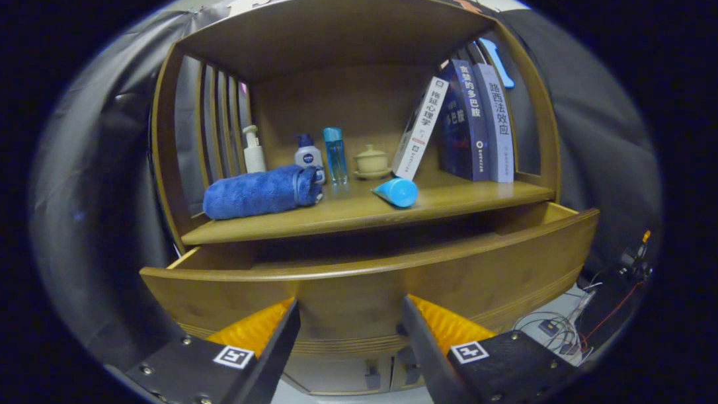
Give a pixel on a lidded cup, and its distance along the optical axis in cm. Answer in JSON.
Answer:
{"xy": [371, 162], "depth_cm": 44.9}

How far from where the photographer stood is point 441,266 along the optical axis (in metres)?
0.13

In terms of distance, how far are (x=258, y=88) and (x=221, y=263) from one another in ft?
1.74

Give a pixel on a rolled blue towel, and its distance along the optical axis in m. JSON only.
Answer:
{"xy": [260, 192], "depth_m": 0.260}

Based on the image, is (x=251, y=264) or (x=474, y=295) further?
(x=251, y=264)

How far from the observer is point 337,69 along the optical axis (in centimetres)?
48.7

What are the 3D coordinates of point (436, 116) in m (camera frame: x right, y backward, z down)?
(0.145, -0.364, -0.187)

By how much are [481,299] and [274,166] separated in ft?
1.81

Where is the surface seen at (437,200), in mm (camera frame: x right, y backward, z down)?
(92, -244, -3)

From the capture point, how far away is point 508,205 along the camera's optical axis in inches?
8.72

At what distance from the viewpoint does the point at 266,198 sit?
0.853 ft

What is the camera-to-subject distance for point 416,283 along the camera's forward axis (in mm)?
135

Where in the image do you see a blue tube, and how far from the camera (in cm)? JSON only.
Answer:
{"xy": [397, 191], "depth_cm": 22.3}

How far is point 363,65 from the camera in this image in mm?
489

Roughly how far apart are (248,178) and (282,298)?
0.21 m

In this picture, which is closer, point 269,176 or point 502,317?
point 502,317

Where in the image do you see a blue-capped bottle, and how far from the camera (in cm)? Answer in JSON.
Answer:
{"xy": [309, 155], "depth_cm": 47.0}

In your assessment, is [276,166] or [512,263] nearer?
[512,263]

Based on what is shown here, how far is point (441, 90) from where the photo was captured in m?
0.35

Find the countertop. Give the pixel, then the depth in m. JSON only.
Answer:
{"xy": [485, 200], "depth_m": 0.224}

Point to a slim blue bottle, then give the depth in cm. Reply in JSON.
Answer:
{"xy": [334, 155], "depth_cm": 46.3}

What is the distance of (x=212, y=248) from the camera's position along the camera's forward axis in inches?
9.44

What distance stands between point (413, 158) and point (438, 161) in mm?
197
